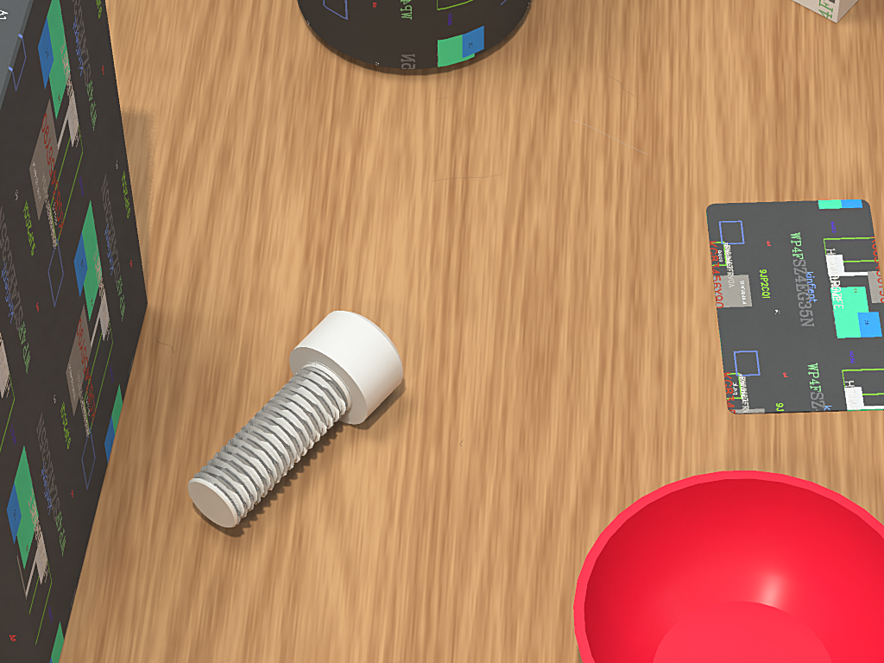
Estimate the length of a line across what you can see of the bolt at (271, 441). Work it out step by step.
True size ≈ 7.8 cm
Endpoints: (202, 511), (382, 331)
Apparent size = sqrt((382 - 202)^2 + (511 - 331)^2) = 255 px
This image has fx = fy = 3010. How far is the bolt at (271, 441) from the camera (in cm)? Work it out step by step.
Depth = focal length * true size / apparent size = 3010 * 7.8 / 255 = 92.1 cm
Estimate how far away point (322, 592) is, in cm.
89.9
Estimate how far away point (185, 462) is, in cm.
92.9
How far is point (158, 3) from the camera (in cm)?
105.1
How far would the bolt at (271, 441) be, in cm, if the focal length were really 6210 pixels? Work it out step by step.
Depth = focal length * true size / apparent size = 6210 * 7.8 / 255 = 190.0 cm
